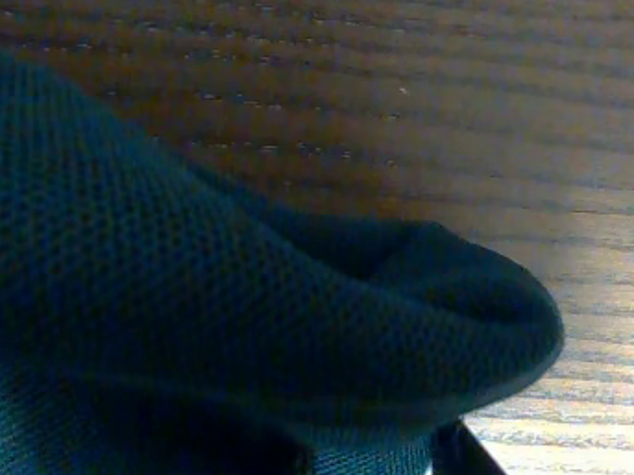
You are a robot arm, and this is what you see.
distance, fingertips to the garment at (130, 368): 44 millimeters
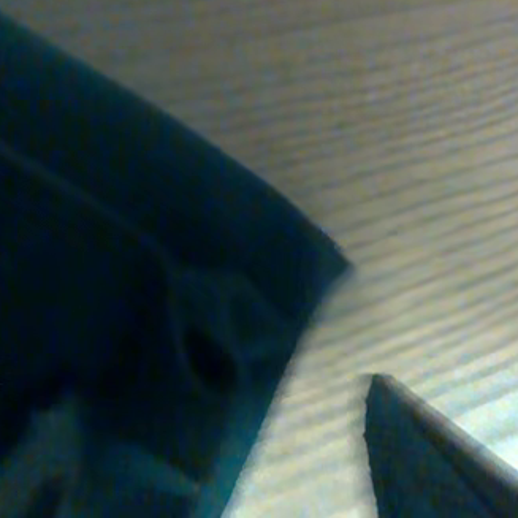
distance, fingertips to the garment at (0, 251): 51 millimeters
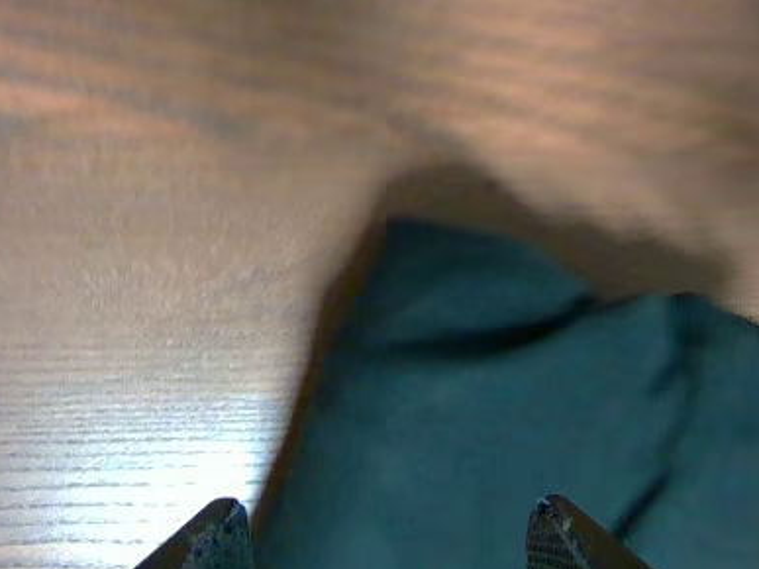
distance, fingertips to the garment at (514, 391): 137 millimeters
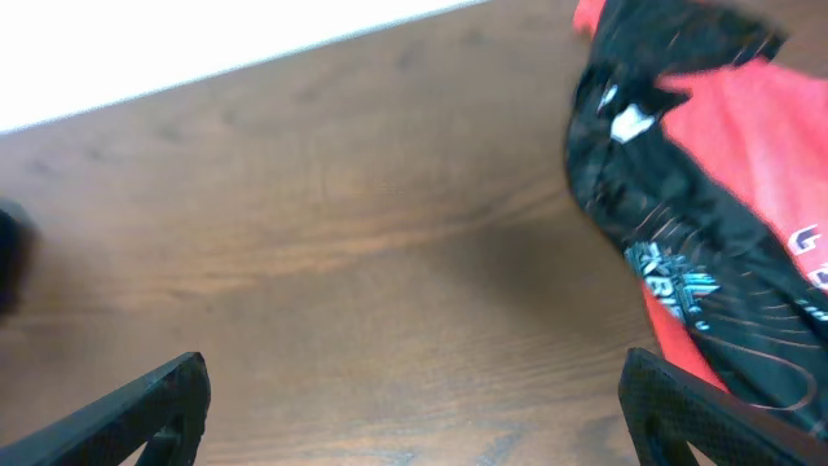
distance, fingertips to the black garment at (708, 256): 327 millimeters
